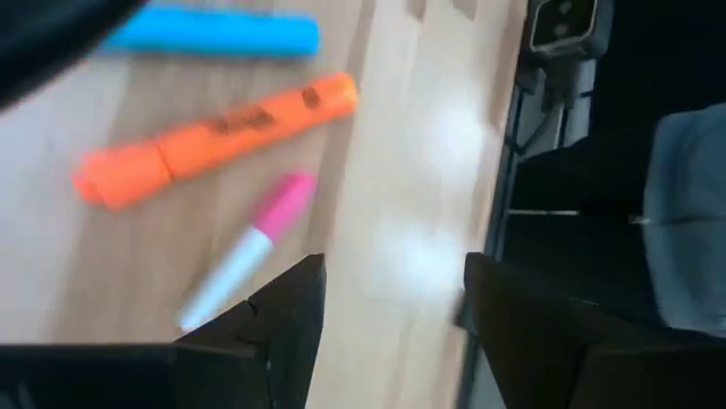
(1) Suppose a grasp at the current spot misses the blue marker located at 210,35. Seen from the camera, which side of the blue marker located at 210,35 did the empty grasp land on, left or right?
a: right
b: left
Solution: a: right
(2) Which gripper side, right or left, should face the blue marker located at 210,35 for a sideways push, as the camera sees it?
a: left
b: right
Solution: a: left
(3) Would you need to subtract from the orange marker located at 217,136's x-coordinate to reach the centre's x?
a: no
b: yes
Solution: a: no
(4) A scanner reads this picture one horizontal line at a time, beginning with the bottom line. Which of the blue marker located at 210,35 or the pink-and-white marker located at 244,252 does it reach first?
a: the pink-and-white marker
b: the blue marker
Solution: a: the pink-and-white marker
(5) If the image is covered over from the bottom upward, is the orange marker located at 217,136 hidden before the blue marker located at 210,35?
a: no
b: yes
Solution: b: yes
